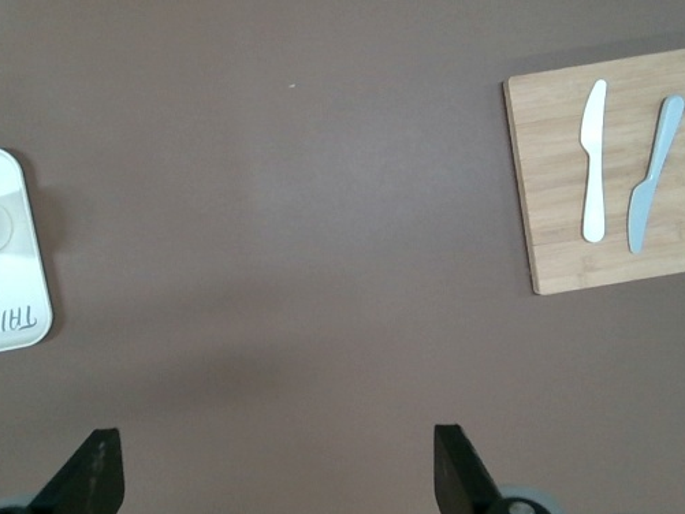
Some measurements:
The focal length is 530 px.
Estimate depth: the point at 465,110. Its depth is about 58.3cm.
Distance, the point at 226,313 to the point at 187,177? roughly 15.6cm
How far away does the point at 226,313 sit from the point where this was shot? Estimated at 58.0cm.
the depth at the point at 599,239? I'd estimate 58.6cm.
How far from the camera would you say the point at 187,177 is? Its depth is about 56.9cm.
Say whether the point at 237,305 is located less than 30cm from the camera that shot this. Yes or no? no
